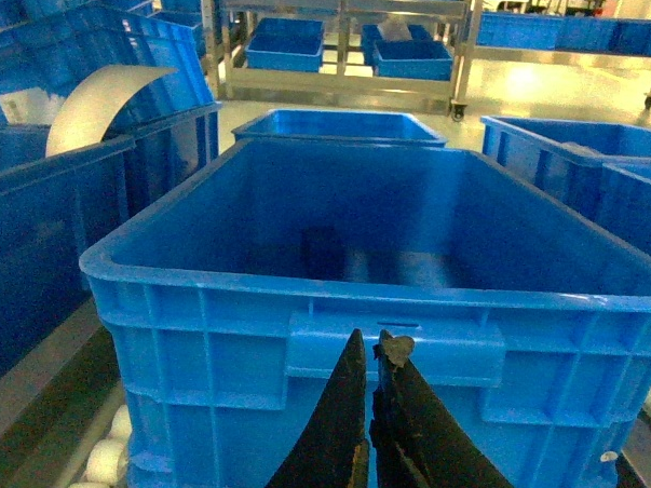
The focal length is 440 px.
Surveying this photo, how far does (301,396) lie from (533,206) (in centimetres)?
27.9

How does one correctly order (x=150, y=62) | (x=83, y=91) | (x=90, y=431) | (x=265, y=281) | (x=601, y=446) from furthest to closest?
(x=150, y=62) > (x=83, y=91) > (x=90, y=431) > (x=601, y=446) > (x=265, y=281)

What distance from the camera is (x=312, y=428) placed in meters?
0.07

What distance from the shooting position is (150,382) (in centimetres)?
23.9

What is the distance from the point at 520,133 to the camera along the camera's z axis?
0.79 metres

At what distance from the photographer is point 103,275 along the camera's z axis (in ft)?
0.67

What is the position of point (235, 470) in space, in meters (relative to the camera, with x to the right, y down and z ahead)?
(-0.054, 0.137, 0.263)

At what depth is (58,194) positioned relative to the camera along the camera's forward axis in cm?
43.9

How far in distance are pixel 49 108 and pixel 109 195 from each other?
0.20 meters

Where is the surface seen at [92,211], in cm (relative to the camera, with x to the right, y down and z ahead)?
(-26.6, -3.8, 50.5)

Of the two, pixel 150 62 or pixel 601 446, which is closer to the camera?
pixel 601 446

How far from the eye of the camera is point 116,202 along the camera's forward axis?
562 mm

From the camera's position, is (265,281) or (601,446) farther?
(601,446)

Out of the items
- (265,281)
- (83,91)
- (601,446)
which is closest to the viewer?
(265,281)

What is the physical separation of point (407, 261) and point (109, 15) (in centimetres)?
54.7

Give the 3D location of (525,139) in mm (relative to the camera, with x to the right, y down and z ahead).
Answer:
(353, -185, 764)

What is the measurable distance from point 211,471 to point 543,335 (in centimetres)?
20.6

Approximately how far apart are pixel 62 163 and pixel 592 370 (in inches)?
18.42

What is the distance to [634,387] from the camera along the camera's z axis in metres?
0.23

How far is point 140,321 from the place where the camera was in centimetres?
21.6

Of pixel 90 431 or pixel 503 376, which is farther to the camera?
pixel 90 431

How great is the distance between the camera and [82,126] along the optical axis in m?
0.54
